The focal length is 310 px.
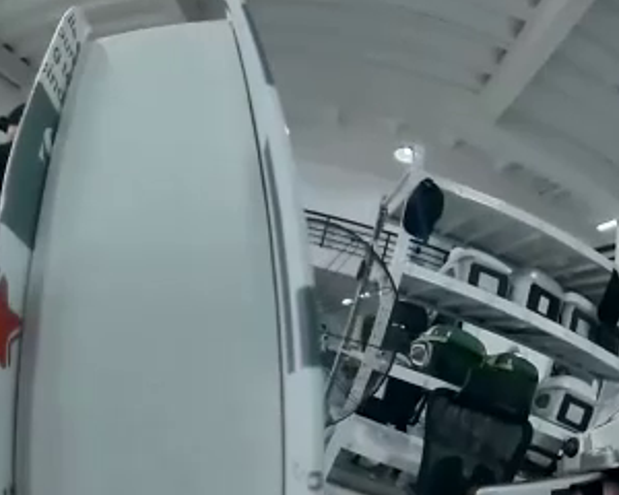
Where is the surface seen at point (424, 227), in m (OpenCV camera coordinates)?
(0.488, -0.093, 1.456)

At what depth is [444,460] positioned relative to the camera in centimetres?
111.5

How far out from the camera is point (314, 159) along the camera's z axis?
823.7 centimetres

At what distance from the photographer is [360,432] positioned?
57.67 inches

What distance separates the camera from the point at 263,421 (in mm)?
70

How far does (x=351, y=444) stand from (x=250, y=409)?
1455 millimetres

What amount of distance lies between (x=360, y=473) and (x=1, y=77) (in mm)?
4620

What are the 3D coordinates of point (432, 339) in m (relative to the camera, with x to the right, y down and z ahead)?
(0.589, 0.394, 1.505)

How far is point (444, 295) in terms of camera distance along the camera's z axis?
65.12 inches

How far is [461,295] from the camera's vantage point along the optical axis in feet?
4.916

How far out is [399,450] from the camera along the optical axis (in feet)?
4.489

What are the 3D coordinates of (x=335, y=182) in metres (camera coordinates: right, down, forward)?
(0.635, -1.545, 8.110)

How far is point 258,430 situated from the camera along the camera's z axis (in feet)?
0.226

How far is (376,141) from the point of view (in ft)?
26.427
